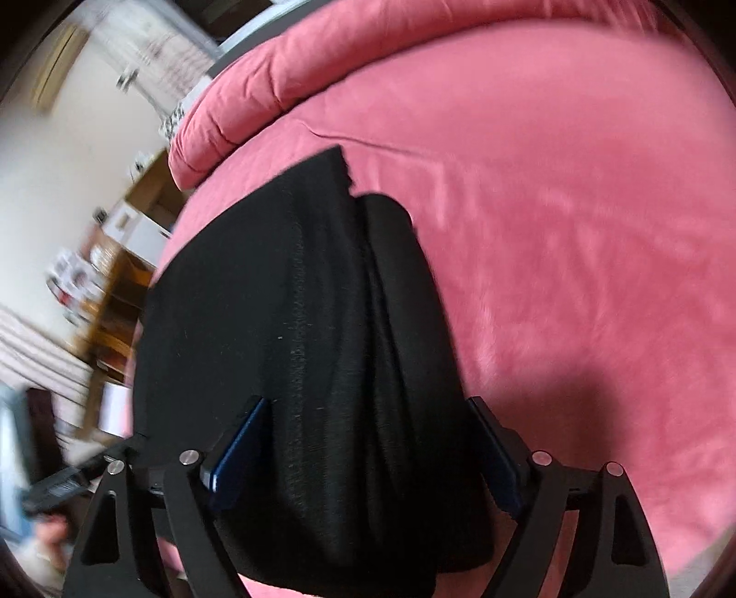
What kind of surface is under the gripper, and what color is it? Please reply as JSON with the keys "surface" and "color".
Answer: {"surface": "bed", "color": "pink"}
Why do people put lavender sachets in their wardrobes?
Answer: To repel moths and add a pleasant scent
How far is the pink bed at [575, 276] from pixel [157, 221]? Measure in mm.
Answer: 2452 millimetres
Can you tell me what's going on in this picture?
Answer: A gripper is positioned over a folded piece of black fabric lying on pink bedding, with a cluttered room visible in the background.
